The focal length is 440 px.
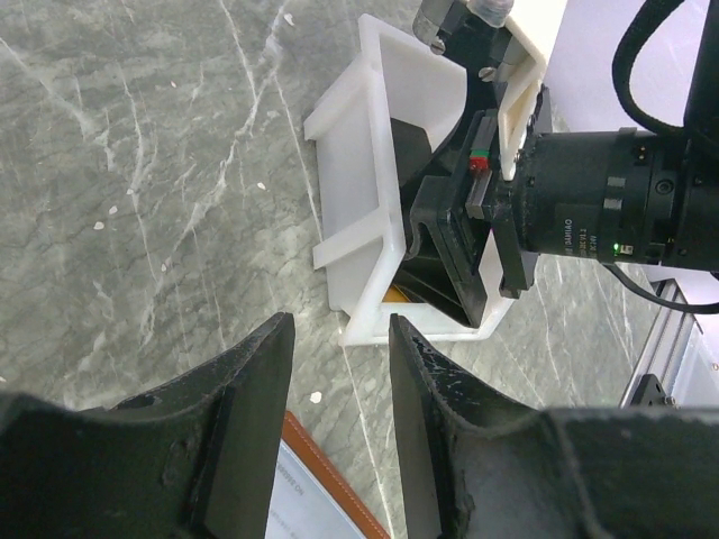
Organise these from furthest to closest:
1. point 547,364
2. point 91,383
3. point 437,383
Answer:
1. point 547,364
2. point 91,383
3. point 437,383

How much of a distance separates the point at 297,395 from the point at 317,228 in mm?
106

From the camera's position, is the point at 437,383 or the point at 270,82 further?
the point at 270,82

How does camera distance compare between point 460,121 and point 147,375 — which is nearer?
point 147,375

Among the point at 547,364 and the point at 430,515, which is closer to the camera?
the point at 430,515

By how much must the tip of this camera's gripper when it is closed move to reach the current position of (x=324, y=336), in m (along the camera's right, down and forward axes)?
(-0.022, 0.020, 0.119)

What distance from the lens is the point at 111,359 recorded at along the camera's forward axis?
0.658ft

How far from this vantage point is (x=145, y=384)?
0.206 meters

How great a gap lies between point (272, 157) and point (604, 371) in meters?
0.391

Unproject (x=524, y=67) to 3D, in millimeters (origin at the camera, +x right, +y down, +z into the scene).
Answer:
(59, -73, 156)

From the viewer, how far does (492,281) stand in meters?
0.239

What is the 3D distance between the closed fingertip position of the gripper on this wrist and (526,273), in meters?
0.105

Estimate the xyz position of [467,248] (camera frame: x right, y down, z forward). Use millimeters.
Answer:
(48, -10, 194)

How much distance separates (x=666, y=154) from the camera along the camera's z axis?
165mm

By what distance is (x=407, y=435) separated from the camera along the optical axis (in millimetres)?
92

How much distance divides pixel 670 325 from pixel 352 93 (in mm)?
547

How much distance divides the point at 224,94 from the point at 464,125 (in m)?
0.149

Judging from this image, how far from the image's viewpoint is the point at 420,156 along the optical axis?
0.332 m

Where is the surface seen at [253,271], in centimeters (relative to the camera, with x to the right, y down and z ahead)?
(-6.0, -0.1, 25.2)

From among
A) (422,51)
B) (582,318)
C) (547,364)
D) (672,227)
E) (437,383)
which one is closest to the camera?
(437,383)

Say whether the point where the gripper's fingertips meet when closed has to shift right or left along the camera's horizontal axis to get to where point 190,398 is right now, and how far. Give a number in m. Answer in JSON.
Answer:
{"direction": "left", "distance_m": 0.032}

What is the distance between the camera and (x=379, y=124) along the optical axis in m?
0.228

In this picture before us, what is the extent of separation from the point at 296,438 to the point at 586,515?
222mm

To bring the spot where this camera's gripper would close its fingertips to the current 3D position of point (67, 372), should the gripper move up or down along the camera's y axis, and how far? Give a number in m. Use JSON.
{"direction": "down", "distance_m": 0.025}

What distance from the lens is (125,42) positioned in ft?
0.796

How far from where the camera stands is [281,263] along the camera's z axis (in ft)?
0.867

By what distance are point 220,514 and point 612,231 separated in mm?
173
